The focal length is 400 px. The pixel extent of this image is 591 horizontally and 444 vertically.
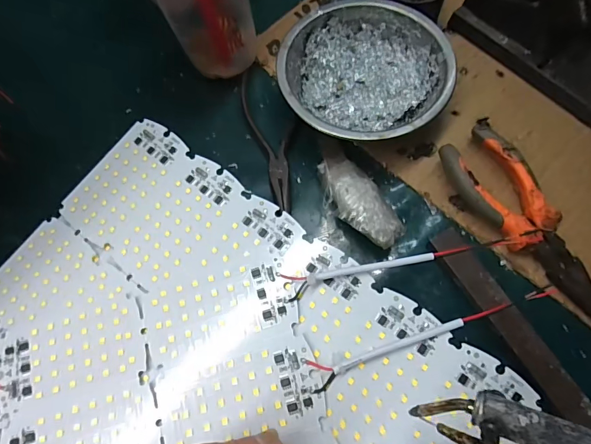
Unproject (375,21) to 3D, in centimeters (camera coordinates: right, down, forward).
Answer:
(6.4, -16.3, 32.5)

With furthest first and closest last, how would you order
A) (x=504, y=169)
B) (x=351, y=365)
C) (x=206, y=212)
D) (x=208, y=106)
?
1. (x=208, y=106)
2. (x=504, y=169)
3. (x=206, y=212)
4. (x=351, y=365)

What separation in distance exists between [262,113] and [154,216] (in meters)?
0.130

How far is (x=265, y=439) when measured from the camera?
17.2 centimetres

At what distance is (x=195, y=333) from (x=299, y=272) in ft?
0.229

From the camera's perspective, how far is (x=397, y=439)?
0.210 meters

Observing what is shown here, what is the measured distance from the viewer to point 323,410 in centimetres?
21.5

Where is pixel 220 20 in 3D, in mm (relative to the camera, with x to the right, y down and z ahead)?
(-61, -161, 320)

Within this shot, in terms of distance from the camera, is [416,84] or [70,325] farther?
[416,84]

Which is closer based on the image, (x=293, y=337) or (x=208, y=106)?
(x=293, y=337)

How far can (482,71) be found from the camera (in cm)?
33.5

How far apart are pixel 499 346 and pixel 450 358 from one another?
59 mm

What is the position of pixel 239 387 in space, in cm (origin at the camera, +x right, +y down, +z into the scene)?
(-3.1, 9.0, 22.0)

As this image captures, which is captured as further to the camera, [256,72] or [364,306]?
[256,72]

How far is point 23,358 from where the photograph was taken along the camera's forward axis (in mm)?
235

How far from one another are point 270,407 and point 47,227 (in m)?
0.186

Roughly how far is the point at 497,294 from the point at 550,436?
14.0cm

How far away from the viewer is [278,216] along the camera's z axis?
25.3 centimetres

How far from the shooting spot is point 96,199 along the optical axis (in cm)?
26.7

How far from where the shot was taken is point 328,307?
0.232 metres

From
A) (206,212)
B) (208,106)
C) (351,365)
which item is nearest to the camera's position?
(351,365)

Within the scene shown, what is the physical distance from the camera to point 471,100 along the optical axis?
12.84 inches

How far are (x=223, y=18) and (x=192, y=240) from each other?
0.187 meters
